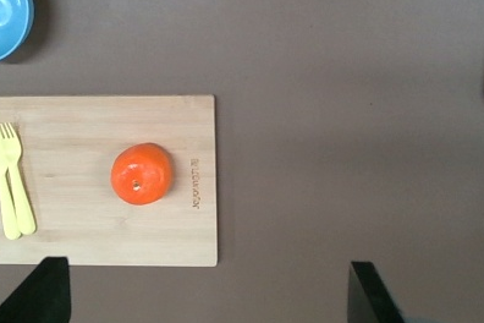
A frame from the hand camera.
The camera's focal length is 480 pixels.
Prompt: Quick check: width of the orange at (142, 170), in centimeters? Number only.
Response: 7.4

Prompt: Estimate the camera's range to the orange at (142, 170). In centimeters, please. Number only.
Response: 57.4

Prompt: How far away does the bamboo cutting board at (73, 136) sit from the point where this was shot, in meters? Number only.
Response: 0.626

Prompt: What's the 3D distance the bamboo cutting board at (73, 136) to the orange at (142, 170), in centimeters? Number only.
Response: 12.0

